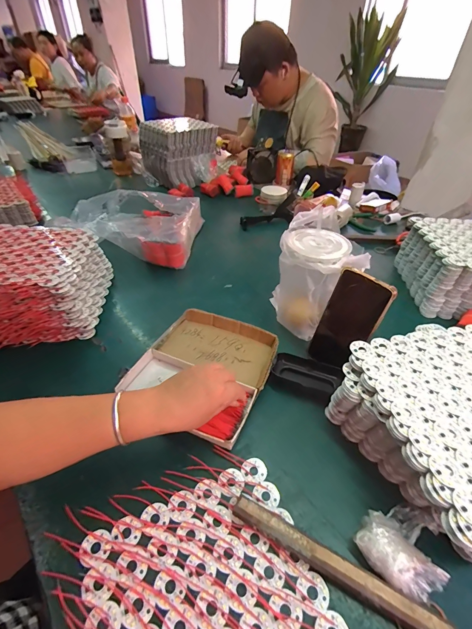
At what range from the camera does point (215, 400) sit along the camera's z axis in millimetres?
355

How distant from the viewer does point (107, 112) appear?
2.216 m

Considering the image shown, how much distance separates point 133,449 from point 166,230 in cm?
48.2

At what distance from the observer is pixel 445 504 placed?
0.267 m

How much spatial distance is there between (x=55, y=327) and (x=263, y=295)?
393 mm

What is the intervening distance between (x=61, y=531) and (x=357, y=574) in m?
0.309

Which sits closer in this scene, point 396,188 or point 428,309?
point 428,309

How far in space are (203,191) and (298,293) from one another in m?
0.687

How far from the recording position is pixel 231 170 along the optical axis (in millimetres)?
1081

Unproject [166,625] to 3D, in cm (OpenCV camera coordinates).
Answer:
(-6.2, 28.0, 27.0)

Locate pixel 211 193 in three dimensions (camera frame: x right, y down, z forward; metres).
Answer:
(-0.084, -0.415, 1.031)

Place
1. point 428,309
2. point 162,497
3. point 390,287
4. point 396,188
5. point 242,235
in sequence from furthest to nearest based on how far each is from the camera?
point 396,188 > point 242,235 > point 428,309 > point 390,287 > point 162,497

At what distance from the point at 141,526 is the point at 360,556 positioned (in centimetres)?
23.2

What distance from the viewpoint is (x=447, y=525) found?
0.855 feet

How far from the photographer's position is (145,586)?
0.950 ft

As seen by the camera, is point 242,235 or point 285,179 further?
point 285,179

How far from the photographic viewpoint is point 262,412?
1.415 ft

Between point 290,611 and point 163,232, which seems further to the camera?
point 163,232

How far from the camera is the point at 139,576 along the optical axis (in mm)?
295

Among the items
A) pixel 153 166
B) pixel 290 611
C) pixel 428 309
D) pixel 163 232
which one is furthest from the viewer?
pixel 153 166

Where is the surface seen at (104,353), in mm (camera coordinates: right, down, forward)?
(-227, 68, 519)

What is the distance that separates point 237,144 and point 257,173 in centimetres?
37.5

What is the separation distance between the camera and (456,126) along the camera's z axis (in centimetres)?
152.2
